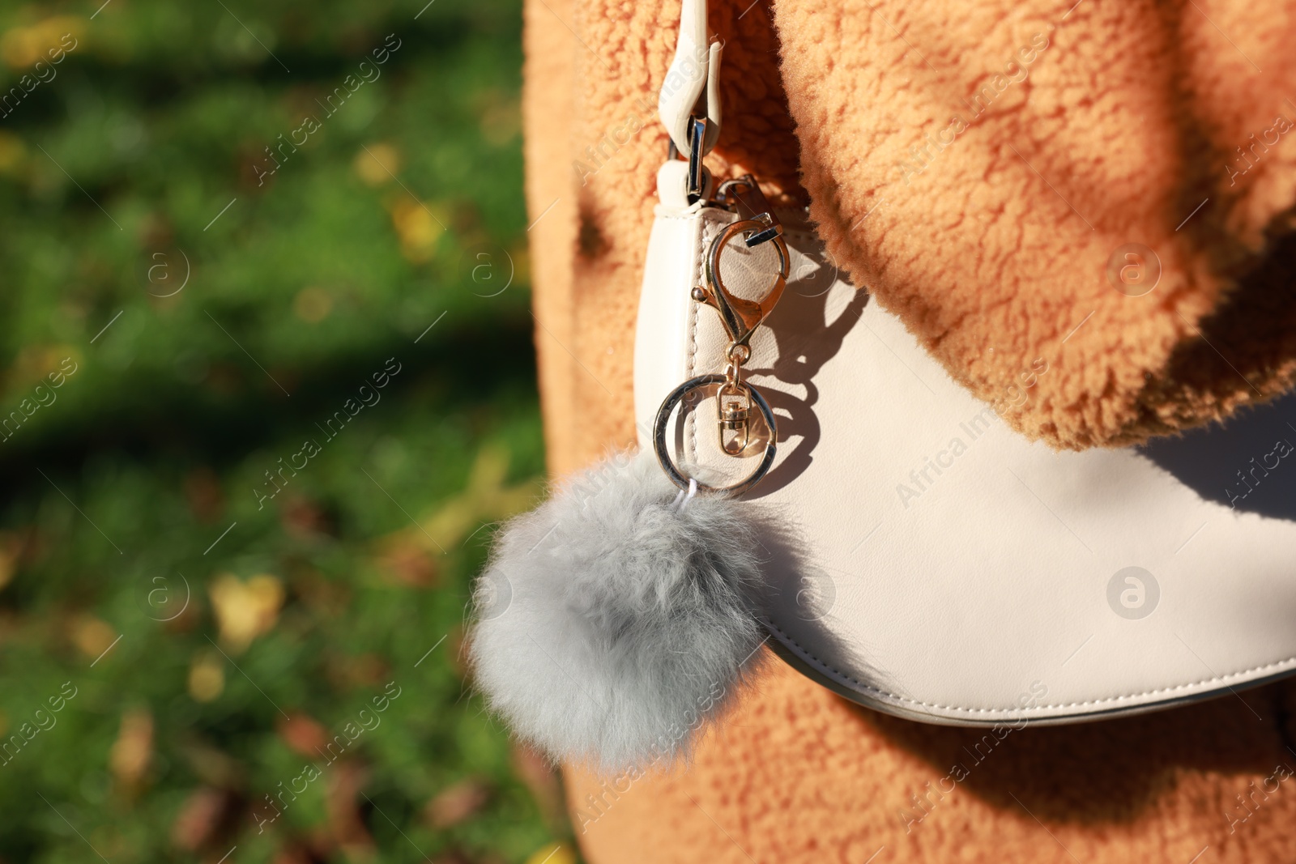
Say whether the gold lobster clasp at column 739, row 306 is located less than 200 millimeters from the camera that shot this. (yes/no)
no
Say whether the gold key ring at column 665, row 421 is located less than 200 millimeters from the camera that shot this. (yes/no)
no
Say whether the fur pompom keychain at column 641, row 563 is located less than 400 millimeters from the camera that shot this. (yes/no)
yes
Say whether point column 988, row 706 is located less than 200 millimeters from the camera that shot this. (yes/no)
no
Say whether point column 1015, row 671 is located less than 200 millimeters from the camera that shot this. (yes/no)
no
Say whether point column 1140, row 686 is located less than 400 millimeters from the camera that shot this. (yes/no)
yes
